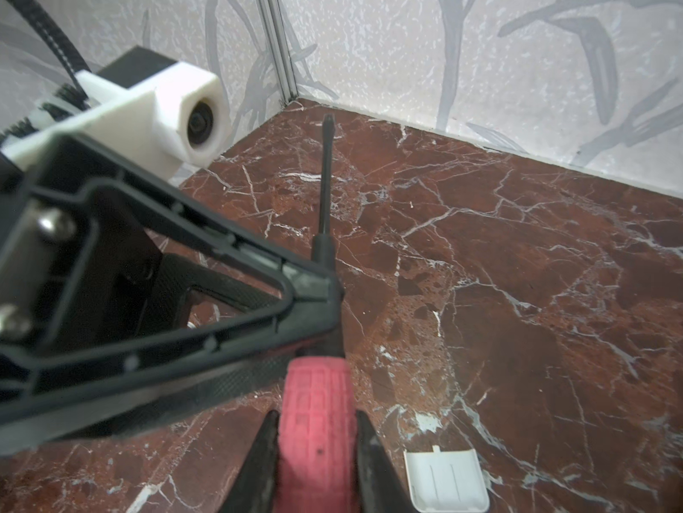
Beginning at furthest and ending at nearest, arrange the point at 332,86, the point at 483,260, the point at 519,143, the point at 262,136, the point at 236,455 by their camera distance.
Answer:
1. the point at 332,86
2. the point at 262,136
3. the point at 519,143
4. the point at 483,260
5. the point at 236,455

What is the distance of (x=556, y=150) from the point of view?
451 millimetres

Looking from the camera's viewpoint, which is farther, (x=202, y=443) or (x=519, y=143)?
(x=519, y=143)

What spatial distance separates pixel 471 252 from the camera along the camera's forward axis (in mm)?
360

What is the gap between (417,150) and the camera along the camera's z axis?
49.0cm

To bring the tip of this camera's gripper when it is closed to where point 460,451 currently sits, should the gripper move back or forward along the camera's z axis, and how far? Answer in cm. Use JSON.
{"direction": "forward", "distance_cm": 15.4}

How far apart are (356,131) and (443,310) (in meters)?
0.365

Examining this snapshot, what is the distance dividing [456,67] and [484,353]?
40.0 cm

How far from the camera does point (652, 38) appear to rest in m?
0.337

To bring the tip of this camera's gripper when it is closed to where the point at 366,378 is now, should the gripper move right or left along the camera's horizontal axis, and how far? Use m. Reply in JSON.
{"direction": "right", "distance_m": 0.033}

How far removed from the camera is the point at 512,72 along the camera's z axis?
0.427m

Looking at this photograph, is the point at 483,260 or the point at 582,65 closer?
the point at 483,260

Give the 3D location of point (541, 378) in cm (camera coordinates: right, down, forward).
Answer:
(17.4, 10.1, 27.4)

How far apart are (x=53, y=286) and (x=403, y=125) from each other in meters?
0.561

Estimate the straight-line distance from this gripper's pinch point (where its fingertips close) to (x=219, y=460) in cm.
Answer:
23.2

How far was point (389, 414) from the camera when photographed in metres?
0.268

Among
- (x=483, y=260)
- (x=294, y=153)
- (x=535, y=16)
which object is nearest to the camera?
(x=483, y=260)

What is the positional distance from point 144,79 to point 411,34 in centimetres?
48.8

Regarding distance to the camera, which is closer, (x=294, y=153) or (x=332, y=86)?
(x=294, y=153)

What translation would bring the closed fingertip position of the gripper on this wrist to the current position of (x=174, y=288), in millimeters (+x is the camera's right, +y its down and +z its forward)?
(-62, -38, 25)

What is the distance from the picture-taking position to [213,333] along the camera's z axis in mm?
62

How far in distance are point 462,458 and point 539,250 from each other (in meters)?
0.228

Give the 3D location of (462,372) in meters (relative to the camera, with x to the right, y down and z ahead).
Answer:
(0.112, 0.102, 0.283)

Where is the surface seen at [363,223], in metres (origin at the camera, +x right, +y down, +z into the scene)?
(0.027, -0.043, 0.410)

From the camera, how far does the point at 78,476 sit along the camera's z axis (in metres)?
0.260

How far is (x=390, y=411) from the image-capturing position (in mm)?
269

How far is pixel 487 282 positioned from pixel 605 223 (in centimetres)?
15.5
